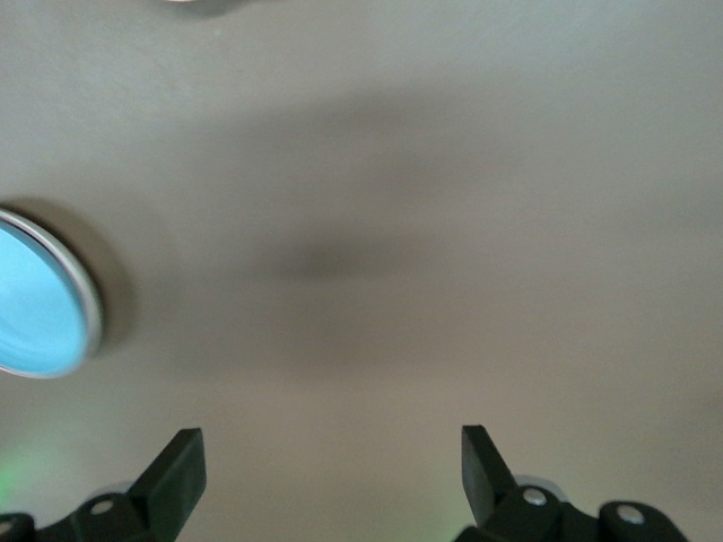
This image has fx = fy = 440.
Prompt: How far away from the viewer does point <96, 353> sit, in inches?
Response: 20 inches

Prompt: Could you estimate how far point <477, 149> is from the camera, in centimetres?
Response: 34 centimetres

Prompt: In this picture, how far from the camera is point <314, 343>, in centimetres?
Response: 45 centimetres

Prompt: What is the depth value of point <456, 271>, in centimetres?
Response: 39 centimetres

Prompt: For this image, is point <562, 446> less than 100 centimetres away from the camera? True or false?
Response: true

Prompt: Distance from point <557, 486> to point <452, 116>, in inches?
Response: 16 inches

